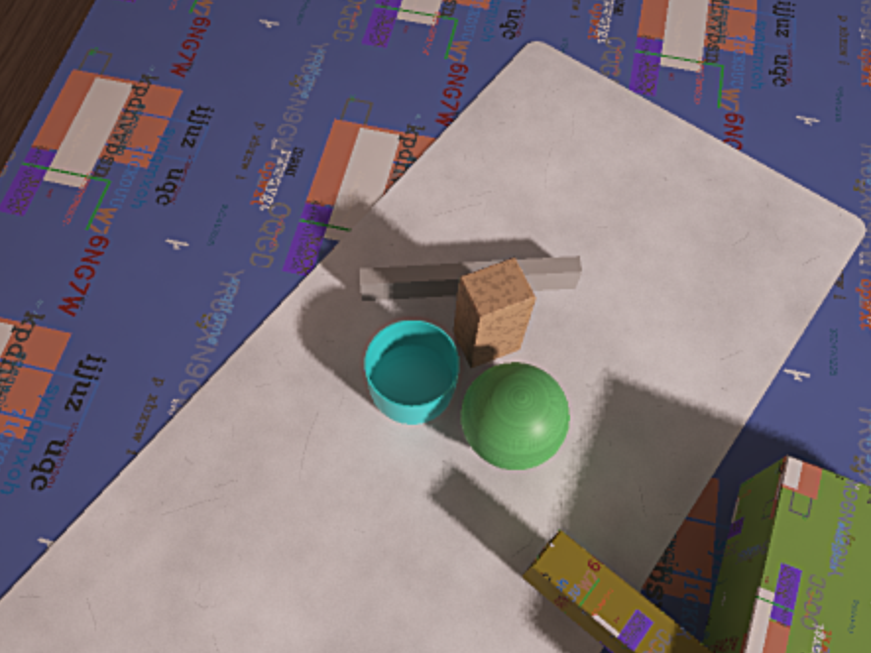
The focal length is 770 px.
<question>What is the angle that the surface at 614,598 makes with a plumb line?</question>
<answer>About 90 deg</answer>
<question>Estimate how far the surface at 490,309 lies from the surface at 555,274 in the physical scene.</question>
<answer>About 79 mm</answer>
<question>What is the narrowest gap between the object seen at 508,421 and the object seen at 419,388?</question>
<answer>About 7 mm</answer>
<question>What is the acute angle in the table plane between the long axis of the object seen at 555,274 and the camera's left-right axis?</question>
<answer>About 4 deg</answer>
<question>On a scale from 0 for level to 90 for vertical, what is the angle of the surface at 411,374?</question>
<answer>About 0 deg</answer>
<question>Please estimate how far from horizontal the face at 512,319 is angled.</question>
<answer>About 90 deg</answer>
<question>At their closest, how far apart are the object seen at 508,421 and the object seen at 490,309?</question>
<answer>About 14 mm</answer>
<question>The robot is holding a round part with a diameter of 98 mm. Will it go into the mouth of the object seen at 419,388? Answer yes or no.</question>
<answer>No</answer>
